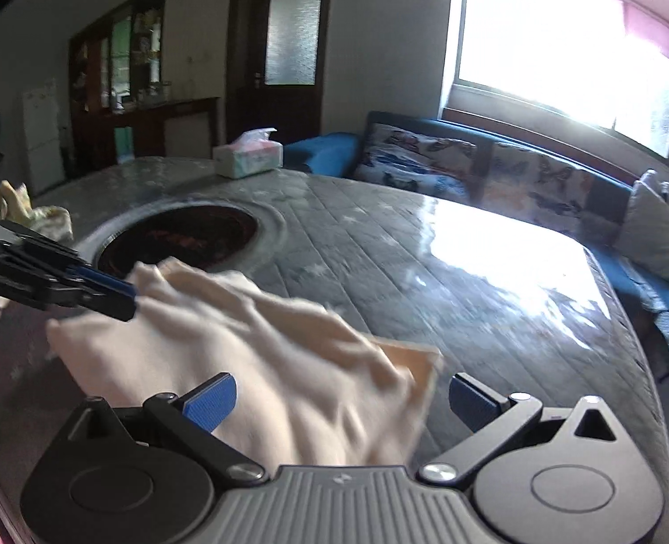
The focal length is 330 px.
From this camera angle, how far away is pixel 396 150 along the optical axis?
169.2cm

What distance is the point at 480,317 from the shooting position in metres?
0.286

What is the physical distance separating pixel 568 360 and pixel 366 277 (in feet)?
0.711

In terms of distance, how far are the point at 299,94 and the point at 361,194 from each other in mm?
2041

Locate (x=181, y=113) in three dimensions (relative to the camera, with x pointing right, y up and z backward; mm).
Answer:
(-1156, 1222, -2102)

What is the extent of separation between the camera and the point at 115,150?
320.9 centimetres

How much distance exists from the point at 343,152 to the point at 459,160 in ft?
2.049

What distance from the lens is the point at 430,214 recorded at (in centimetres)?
49.5

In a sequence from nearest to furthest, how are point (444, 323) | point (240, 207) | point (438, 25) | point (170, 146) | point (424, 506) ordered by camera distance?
point (424, 506) < point (444, 323) < point (240, 207) < point (438, 25) < point (170, 146)

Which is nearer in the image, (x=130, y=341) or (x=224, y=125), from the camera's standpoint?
(x=130, y=341)

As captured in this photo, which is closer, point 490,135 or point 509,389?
point 509,389

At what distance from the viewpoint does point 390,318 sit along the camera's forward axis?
0.278m

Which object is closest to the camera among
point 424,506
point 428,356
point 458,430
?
point 424,506

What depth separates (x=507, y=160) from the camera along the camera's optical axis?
4.988ft

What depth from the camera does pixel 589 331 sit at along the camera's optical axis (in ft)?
0.893

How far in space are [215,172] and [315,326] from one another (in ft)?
1.751

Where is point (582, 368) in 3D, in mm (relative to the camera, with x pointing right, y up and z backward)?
(226, -84, -227)

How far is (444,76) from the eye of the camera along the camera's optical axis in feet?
5.373

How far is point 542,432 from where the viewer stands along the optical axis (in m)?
0.066

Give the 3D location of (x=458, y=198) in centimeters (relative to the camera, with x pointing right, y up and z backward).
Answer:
(60.9, 37.4, -152.6)

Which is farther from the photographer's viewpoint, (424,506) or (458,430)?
(458,430)

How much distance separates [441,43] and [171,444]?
2131 millimetres

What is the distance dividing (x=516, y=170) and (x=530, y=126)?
2.830ft
